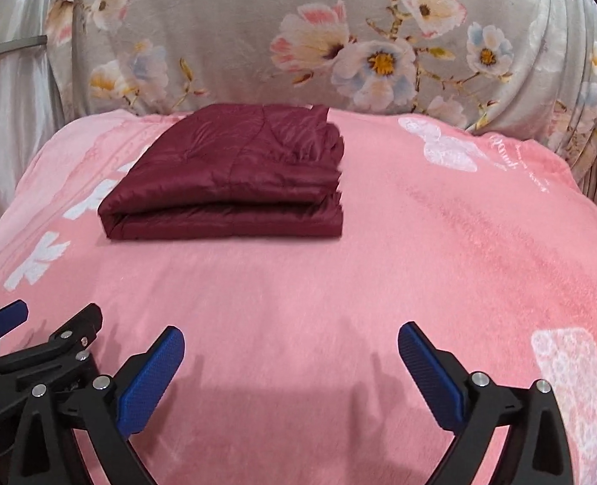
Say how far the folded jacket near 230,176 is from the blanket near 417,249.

About 175 millimetres.

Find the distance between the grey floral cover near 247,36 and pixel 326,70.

I get 198 millimetres.

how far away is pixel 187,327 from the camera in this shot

It's about 160 millimetres away.

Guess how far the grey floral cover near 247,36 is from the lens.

The camera is 438 millimetres from the grey floral cover near 247,36.

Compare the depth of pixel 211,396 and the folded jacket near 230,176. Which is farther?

It's the folded jacket near 230,176.

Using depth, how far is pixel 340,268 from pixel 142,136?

Around 555 millimetres, point to point.

